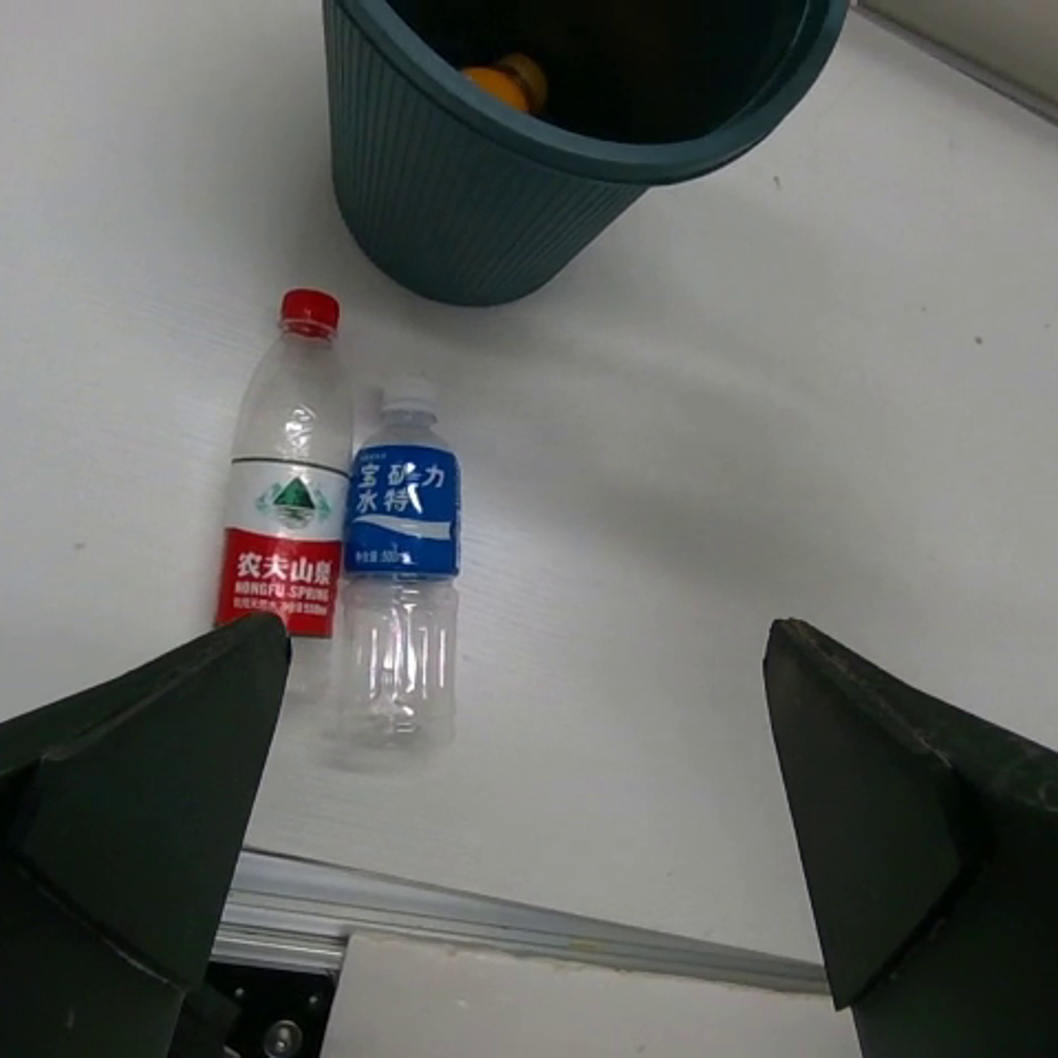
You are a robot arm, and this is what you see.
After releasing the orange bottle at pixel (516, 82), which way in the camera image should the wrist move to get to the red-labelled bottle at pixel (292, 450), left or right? left
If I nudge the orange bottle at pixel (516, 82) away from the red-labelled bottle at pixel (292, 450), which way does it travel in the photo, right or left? right
